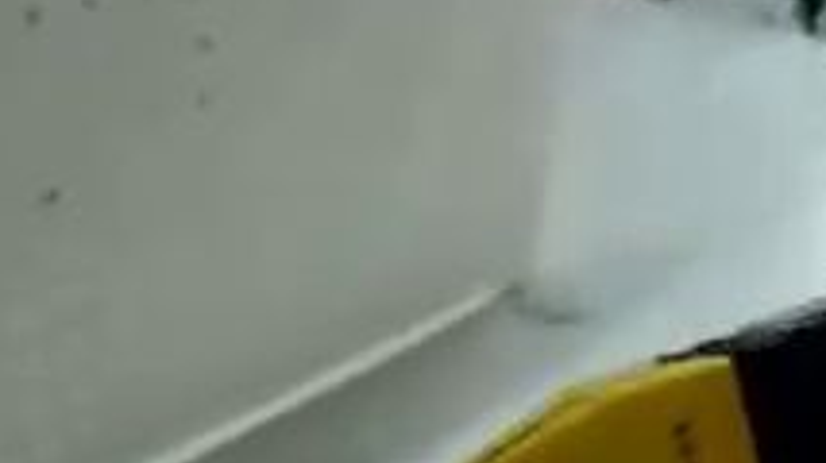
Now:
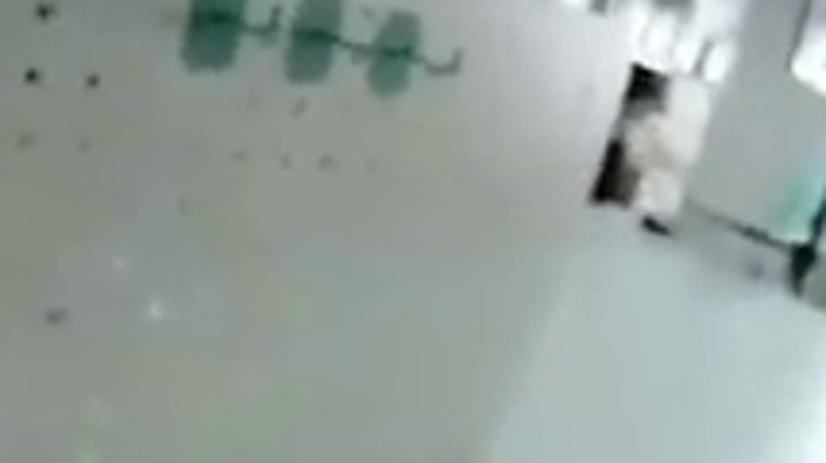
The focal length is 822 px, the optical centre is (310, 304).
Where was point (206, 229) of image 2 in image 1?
[184, 71]
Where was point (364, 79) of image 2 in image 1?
out of view
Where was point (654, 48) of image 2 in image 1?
out of view
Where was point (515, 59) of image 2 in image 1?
out of view
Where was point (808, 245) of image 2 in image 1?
out of view
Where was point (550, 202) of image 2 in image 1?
out of view
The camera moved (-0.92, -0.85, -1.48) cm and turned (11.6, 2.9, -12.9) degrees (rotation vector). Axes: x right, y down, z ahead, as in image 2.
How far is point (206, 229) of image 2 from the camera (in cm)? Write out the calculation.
Match in image 1: (184, 71)
Lens distortion: too large to triangulate
Estimated depth ≈ 37.9 cm
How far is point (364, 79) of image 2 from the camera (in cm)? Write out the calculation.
Match in image 1: out of view, so can't triangulate
Estimated depth ≈ 39.3 cm
